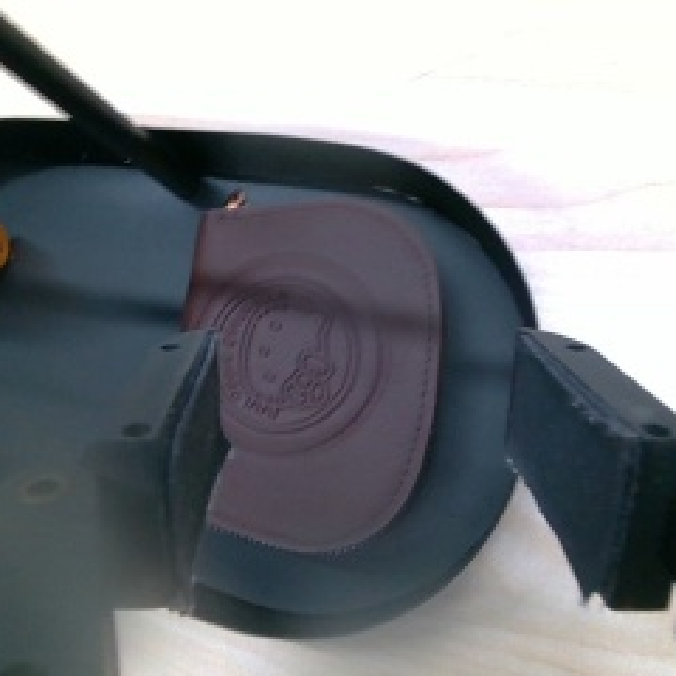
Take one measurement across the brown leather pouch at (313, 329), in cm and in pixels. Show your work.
Real size ≈ 11.4 cm
Opposite edges: (302, 200), (334, 551)
Size in pixels = √((334 − 302)² + (551 − 200)²) = 352 px
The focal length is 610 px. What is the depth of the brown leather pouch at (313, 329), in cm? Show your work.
Distance from the camera = focal length × real size ÷ size in pixels = 610 × 11.4 ÷ 352 = 19.8 cm
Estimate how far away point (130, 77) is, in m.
0.28
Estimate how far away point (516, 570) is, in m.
0.18
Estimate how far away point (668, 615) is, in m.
0.17
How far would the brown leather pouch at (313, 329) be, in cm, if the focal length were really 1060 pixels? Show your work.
Distance from the camera = focal length × real size ÷ size in pixels = 1060 × 11.4 ÷ 352 = 34.3 cm
